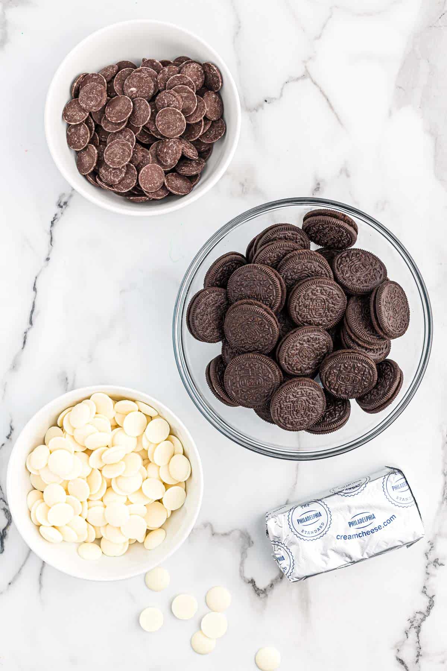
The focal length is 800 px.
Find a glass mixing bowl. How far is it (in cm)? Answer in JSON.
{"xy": [246, 417], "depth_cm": 62.7}
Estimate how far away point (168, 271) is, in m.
0.663
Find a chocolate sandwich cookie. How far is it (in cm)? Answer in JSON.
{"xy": [317, 302], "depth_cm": 56.1}
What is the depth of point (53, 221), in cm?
66.4
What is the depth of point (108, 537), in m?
0.621
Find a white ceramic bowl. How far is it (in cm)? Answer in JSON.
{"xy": [135, 50], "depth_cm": 62.9}
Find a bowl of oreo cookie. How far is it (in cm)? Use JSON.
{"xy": [301, 328], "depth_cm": 56.3}
